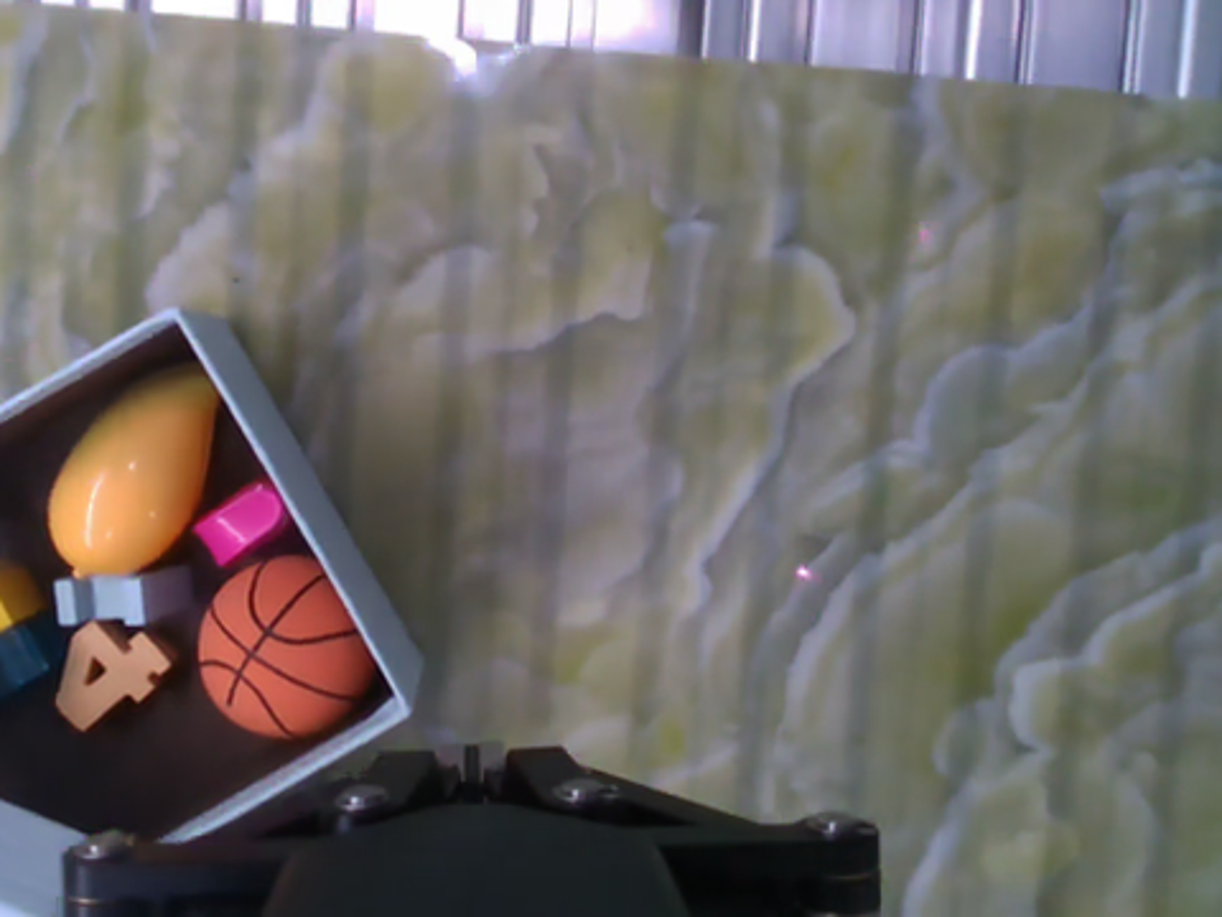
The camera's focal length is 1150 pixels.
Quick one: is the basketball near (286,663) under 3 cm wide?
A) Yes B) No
B
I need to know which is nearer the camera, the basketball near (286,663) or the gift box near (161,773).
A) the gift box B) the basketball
B
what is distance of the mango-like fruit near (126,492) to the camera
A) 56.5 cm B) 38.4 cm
B
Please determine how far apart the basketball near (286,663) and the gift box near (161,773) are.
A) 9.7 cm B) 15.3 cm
A
